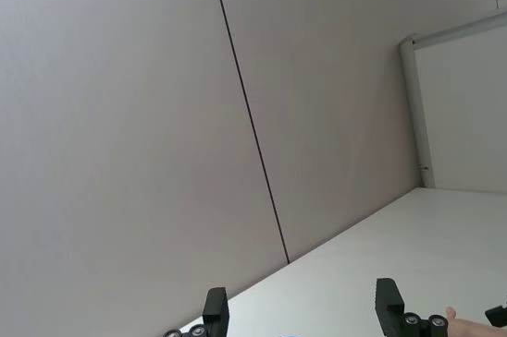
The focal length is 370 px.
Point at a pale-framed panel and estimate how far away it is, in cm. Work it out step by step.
Location: (502, 114)
Endpoints: (488, 18), (488, 191)
Size in pixels = 191 - 18 = 173 px
Physical size ≈ 33.2 cm
Depth = focal length × physical size / size in pixels = 370 × 33.2 / 173 = 71.0 cm
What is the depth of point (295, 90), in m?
0.647
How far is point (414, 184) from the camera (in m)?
0.865
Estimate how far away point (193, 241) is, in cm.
55.8
